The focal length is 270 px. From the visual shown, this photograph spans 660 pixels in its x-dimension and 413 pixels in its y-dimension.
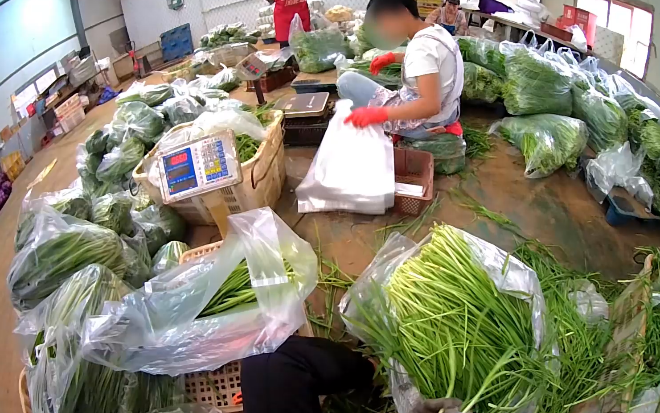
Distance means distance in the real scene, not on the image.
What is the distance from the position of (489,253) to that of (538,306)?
8.18 inches

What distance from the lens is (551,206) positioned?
104.4cm

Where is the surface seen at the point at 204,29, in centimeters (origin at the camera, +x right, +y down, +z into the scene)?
(-279.6, -396.2, 466.3)

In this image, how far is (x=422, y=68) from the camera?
92.8 cm

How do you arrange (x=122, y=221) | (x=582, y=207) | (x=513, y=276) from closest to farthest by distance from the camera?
1. (x=513, y=276)
2. (x=122, y=221)
3. (x=582, y=207)

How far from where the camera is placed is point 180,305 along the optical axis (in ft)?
1.516

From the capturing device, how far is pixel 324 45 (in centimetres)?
201.0

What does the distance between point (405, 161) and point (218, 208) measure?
838mm

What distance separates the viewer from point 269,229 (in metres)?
0.371

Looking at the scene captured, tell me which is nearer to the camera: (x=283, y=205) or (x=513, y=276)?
(x=513, y=276)

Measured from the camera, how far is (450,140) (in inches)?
45.08

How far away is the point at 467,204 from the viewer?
1.126 metres

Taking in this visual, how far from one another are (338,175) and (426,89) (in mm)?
491

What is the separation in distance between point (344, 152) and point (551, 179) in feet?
3.819

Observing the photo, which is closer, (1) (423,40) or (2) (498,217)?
(1) (423,40)

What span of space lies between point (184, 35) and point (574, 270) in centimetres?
725.2

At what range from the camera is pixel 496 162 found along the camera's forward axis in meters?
1.308

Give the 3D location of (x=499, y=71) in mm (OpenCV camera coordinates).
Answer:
(1117, -919, 1400)

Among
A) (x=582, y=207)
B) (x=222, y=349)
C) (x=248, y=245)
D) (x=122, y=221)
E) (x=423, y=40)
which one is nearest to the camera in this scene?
(x=248, y=245)

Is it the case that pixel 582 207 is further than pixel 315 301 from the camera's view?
Yes

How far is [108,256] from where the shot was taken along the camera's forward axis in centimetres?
54.4

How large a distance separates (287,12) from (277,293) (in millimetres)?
2504

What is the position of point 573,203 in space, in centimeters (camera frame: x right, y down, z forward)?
(130.8, -3.4, 103.2)
